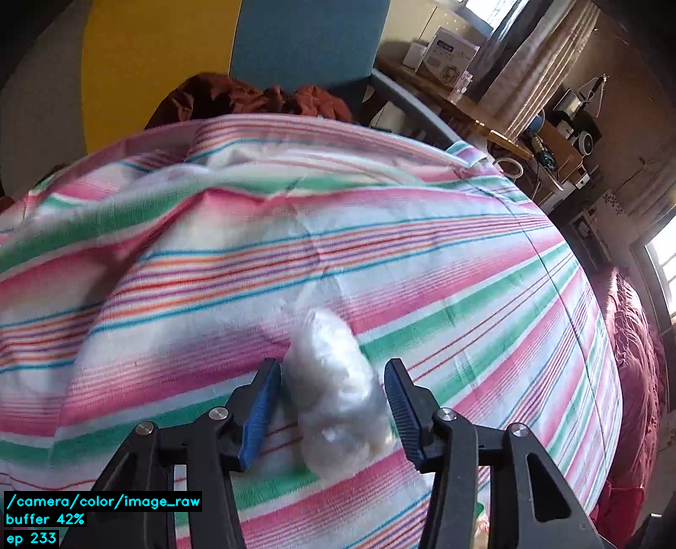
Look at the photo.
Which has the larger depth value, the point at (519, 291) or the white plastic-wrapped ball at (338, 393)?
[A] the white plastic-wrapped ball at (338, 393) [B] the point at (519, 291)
[B]
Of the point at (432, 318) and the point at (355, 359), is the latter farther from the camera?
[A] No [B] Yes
[A]
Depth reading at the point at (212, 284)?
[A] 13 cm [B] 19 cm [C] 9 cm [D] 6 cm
[A]
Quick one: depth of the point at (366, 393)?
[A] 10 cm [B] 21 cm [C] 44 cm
[A]
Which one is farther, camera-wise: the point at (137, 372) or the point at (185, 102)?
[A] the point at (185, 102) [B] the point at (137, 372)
[A]
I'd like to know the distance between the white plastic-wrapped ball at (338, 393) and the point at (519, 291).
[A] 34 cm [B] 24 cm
[B]
